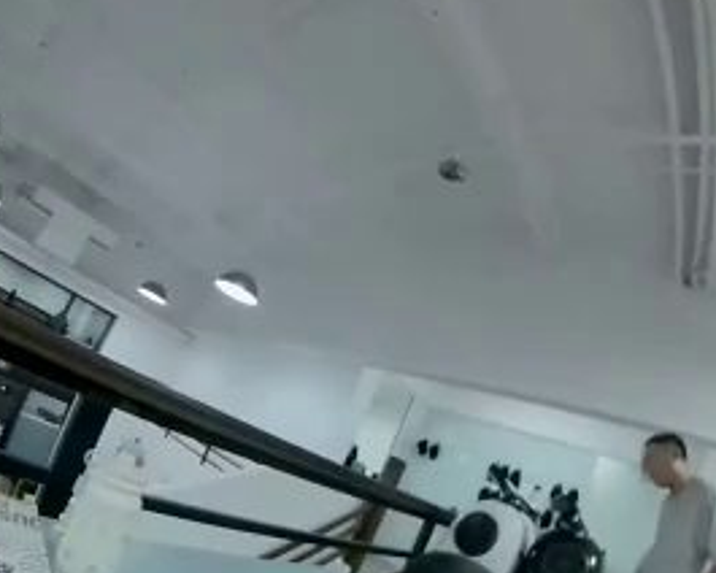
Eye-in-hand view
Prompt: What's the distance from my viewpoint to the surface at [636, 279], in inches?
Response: 129.5

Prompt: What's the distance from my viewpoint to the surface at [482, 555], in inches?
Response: 48.3

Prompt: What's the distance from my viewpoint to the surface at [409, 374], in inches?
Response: 163.1

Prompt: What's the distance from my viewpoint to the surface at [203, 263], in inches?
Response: 264.7

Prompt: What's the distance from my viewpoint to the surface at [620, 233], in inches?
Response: 130.3

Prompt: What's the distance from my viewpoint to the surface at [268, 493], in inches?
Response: 104.7

